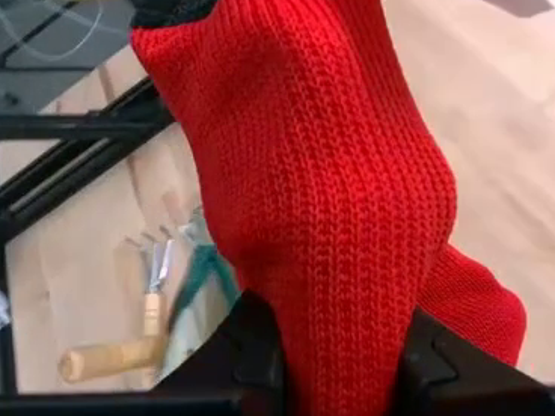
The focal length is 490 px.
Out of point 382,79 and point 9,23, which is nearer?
point 382,79

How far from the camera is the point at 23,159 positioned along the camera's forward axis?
0.64 metres

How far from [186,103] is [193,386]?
0.05 m

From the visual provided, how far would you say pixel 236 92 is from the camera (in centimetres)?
7.8

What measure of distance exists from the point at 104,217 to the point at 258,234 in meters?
0.50

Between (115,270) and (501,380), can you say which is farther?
(115,270)

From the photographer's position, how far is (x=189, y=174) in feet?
1.67

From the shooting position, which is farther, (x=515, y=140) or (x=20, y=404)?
(x=515, y=140)

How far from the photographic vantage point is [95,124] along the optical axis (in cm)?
52.2

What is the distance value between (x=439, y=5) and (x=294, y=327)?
477 mm

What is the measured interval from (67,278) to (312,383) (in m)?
0.51

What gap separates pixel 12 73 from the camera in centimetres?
255.0

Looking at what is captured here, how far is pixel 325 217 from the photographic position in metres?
0.07

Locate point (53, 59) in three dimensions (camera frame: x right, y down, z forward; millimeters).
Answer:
(-1131, -751, 2441)

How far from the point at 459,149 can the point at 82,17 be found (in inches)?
102.13

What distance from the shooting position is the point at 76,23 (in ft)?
8.23

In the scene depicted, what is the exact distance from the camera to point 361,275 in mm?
65

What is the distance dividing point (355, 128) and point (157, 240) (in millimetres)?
442

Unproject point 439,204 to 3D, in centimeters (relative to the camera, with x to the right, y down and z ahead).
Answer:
(2.3, -0.1, 7.1)

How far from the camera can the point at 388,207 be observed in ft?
0.22

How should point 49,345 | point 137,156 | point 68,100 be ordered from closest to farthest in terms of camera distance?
point 49,345, point 137,156, point 68,100

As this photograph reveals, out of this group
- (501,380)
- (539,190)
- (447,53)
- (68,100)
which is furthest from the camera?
(68,100)

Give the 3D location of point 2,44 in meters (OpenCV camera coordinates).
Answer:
(-1.566, -0.932, 2.742)
